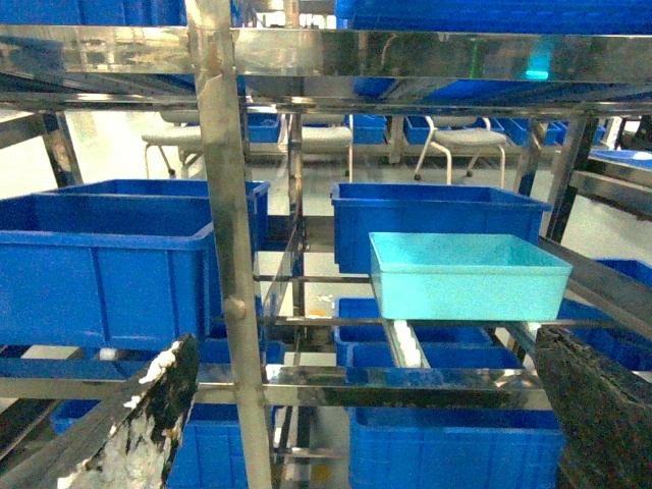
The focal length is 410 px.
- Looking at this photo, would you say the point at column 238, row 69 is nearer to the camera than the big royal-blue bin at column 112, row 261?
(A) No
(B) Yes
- B
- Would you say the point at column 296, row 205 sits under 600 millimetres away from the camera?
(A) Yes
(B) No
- B
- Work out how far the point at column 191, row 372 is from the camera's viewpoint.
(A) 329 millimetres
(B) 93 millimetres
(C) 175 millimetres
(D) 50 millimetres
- B
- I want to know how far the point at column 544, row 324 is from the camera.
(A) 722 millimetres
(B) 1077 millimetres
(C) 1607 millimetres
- A
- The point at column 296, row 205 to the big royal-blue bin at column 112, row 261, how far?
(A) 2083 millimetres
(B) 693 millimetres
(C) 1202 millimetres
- B
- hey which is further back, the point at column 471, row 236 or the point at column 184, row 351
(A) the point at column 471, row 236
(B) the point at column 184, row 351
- A
